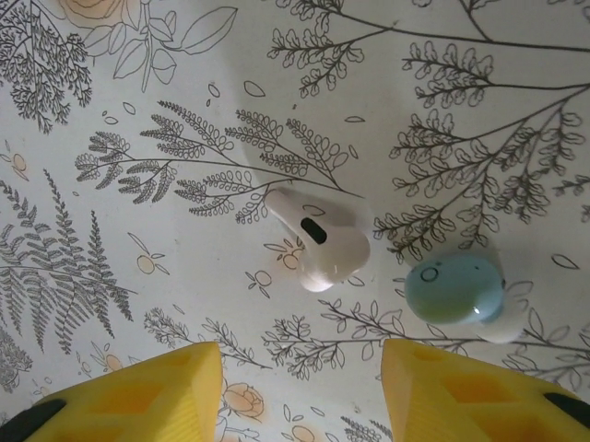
After rotating the image a quarter turn to the left, would the pale blue earbud located at (455, 289) sit below or above the white earbud located at (321, 239)?
=> above
Which horizontal direction in the image must a gripper holding the pale blue earbud located at (455, 289) go to deliver it to the white earbud located at (321, 239), right or left?
=> left
